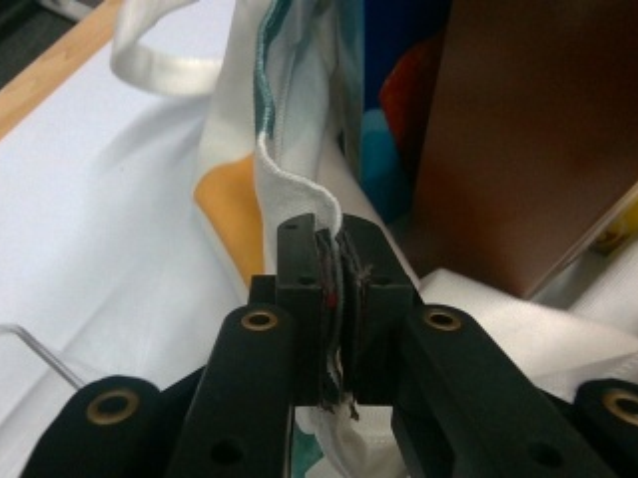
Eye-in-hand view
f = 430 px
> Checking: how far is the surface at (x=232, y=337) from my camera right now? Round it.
approx. 7 centimetres
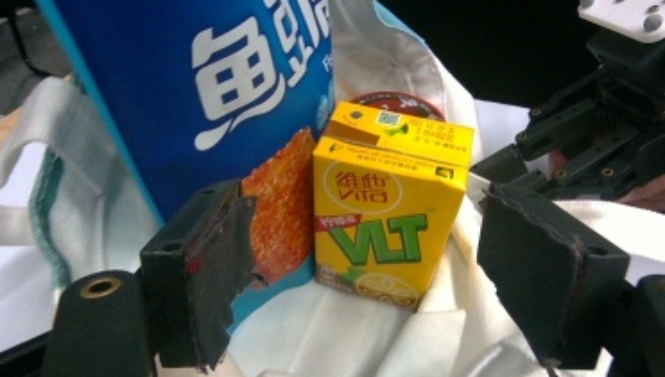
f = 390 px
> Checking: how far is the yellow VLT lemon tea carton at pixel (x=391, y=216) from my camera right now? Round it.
approx. 17 centimetres
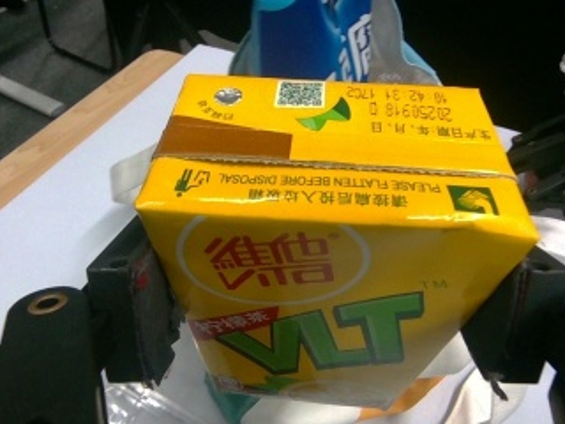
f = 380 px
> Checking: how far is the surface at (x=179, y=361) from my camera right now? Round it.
approx. 26 centimetres
